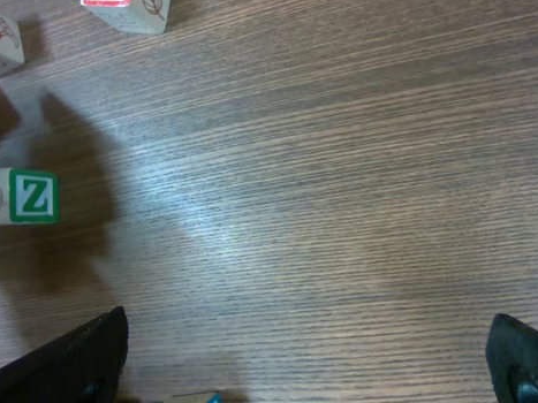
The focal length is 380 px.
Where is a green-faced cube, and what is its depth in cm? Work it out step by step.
Position in the image: (13, 194)
Opposite edges: (11, 168), (13, 223)
Apparent span = √((13 − 11)² + (223 − 168)²) = 55 px
Actual span ≈ 3.0 cm
Distance = focal length × actual span ÷ apparent span = 380 × 3.0 ÷ 55 = 20.7 cm
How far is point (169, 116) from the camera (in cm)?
21.1
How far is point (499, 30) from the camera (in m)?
0.174
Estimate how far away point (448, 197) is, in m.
0.175
